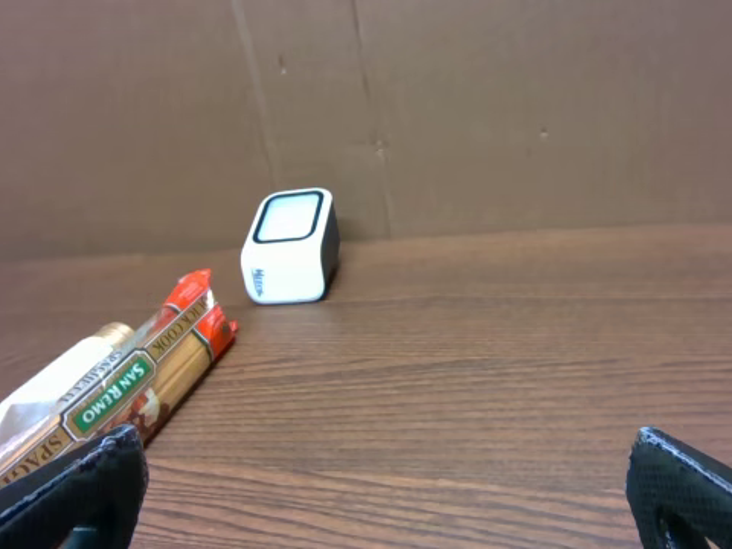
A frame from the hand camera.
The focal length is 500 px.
Q: Could you check which is nearer to the camera, the spot at pixel (604, 410) or the spot at pixel (220, 148)?
A: The spot at pixel (604, 410).
Q: is the spot at pixel (134, 157) further away than 50 cm from cam
A: Yes.
Q: What depth would a depth sensor at the camera report for the spot at pixel (73, 353)? I need it in centimetres.
A: 42.9 cm.
Q: Estimate the real-world distance between the spot at pixel (458, 182) and the spot at pixel (372, 127). I need it in centimetres.
A: 12.3 cm.
Q: Is the spot at pixel (458, 182) in excess of 80 cm from the lens?
A: No.
Q: Depth estimate for the spot at pixel (372, 127), please. I need it in centimetres.
A: 59.8 cm.
Q: Find the distance between the spot at pixel (403, 124) and the camera. I need it in centimetres.
A: 58.7 cm.
Q: Find the distance between the spot at pixel (73, 353) and the spot at pixel (604, 410). I need it in centimetres.
A: 42.3 cm.
